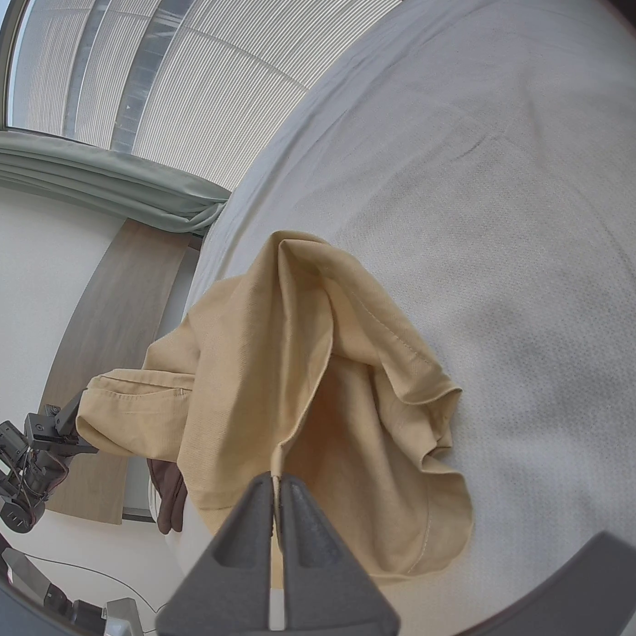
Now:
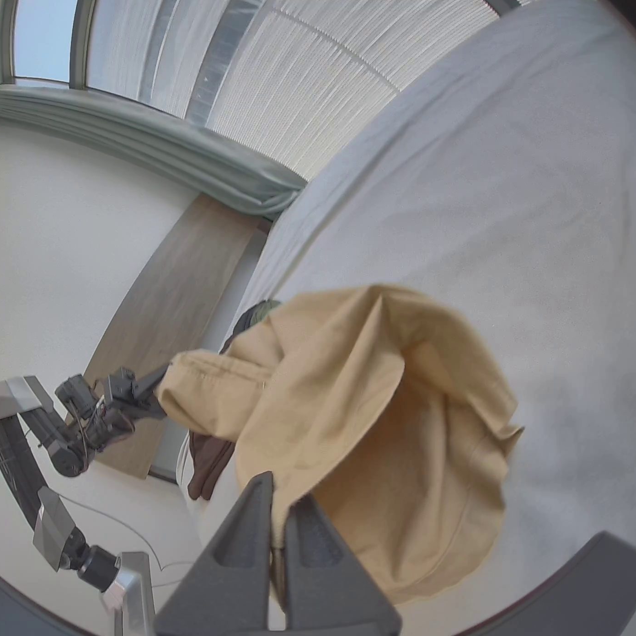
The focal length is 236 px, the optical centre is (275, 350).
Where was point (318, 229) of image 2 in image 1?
[239, 232]
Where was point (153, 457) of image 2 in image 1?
[123, 499]
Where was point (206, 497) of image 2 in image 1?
[177, 528]
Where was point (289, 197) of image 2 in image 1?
[215, 210]
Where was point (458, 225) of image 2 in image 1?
[361, 188]
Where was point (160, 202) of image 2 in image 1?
[88, 235]
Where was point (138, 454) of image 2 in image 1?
[108, 499]
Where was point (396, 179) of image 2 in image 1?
[303, 166]
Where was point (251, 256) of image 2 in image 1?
[186, 275]
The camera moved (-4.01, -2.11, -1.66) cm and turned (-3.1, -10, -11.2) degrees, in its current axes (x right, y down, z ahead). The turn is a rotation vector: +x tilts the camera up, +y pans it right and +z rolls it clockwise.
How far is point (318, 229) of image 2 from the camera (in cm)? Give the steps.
Same point in image 1: (239, 232)
Lens distortion: too large to triangulate
Estimated depth ≈ 55.2 cm
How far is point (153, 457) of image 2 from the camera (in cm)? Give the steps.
Same point in image 1: (123, 499)
Lens distortion: too large to triangulate
Estimated depth ≈ 82.4 cm
